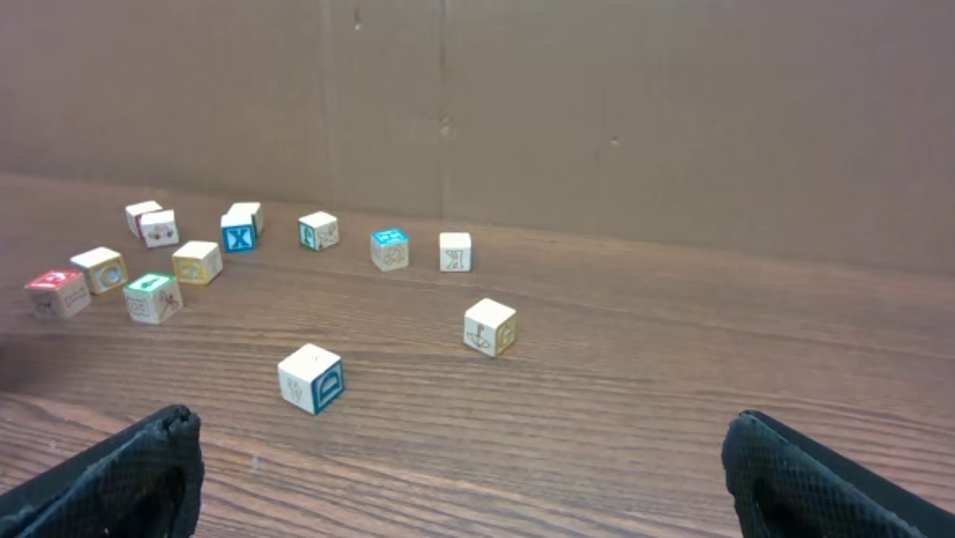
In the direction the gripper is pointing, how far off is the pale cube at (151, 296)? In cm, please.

29.4

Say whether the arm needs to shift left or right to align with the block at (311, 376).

left

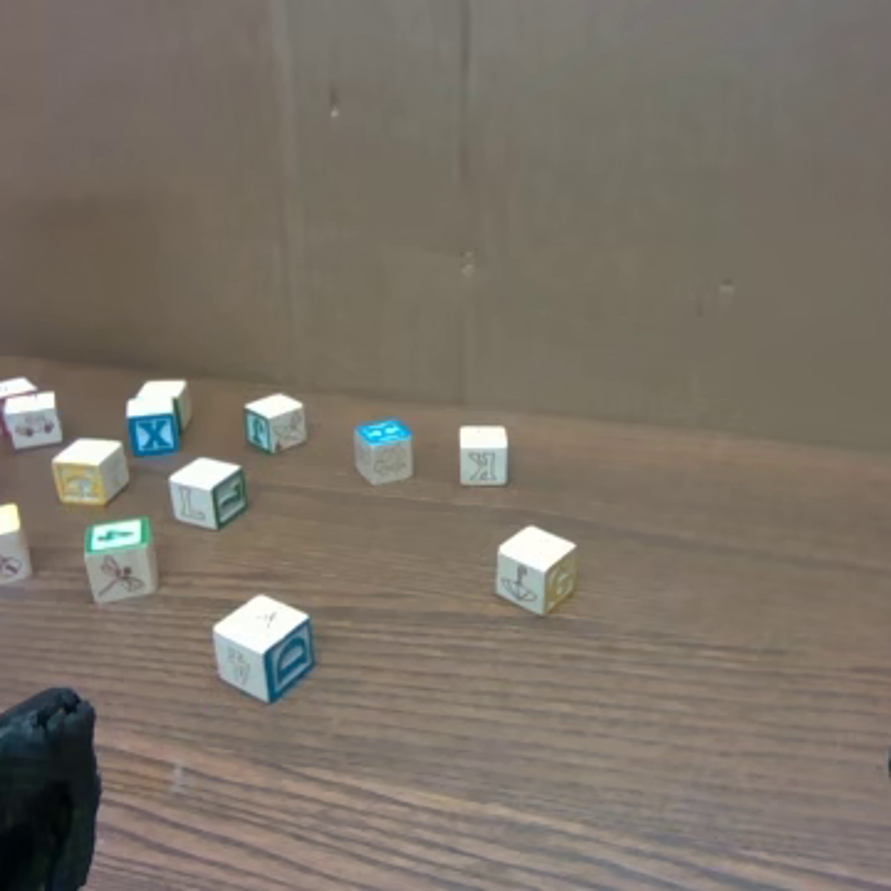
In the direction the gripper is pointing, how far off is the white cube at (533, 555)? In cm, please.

27.4

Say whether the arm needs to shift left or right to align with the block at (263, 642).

left

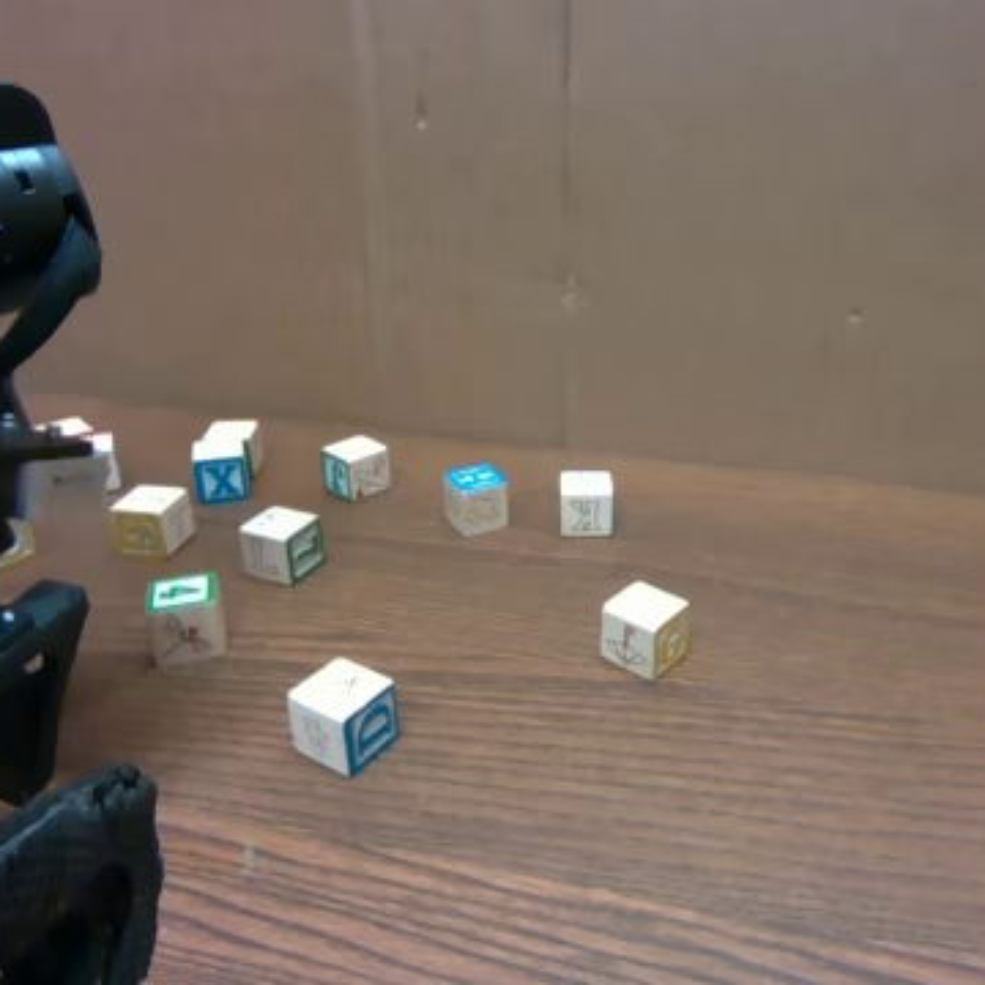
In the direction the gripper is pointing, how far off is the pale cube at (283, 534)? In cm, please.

33.9

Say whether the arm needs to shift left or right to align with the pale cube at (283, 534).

left

